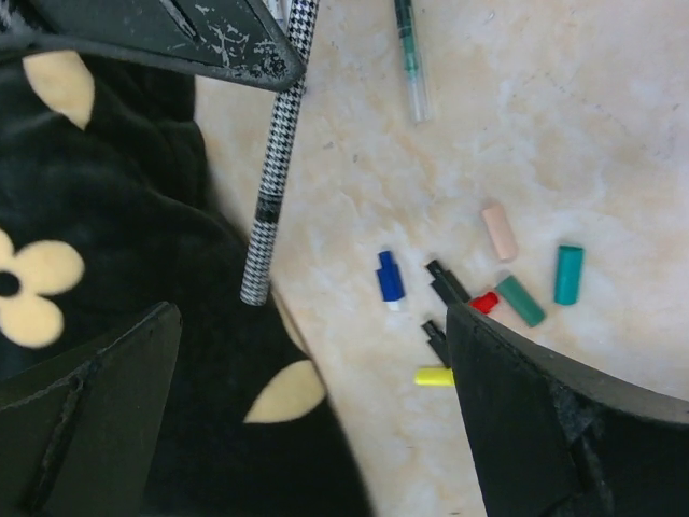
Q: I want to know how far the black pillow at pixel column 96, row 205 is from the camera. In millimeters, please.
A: 341 millimeters
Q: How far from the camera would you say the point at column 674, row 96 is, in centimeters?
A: 20.9 centimeters
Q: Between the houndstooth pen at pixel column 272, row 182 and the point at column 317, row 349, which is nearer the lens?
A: the houndstooth pen at pixel column 272, row 182
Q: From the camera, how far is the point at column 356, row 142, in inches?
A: 12.6 inches
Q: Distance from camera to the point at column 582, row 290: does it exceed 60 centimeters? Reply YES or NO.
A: NO
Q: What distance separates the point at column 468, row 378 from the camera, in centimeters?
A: 13.1 centimeters
